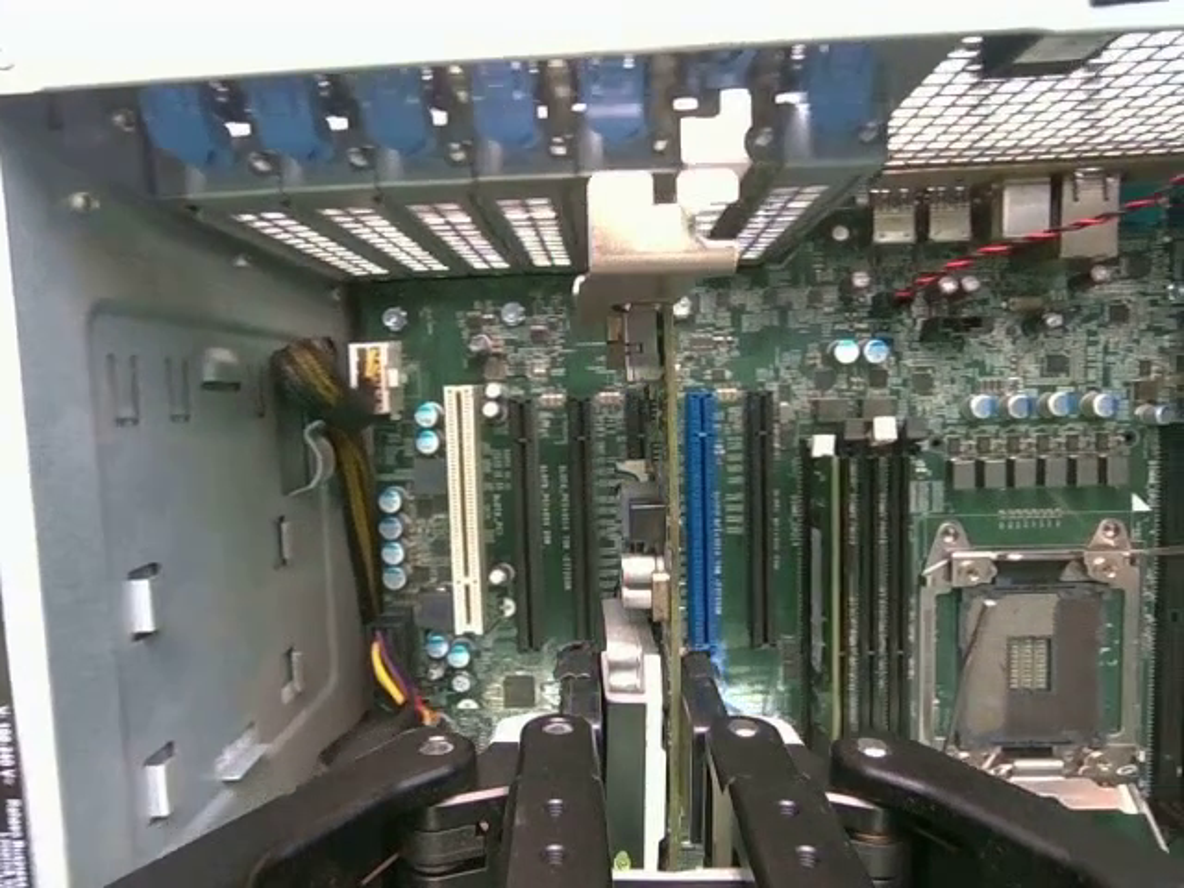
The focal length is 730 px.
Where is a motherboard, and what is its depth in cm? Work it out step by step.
Location: (922, 472)
Edge pixels: (377, 491), (1171, 496)
Size in pixels = √((1171 − 377)² + (496 − 491)²) = 794 px
Real size ≈ 27.6 cm
Distance = focal length × real size / size in pixels = 730 × 27.6 / 794 = 25.4 cm
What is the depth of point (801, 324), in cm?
25.2
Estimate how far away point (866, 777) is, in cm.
9.7
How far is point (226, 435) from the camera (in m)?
0.179
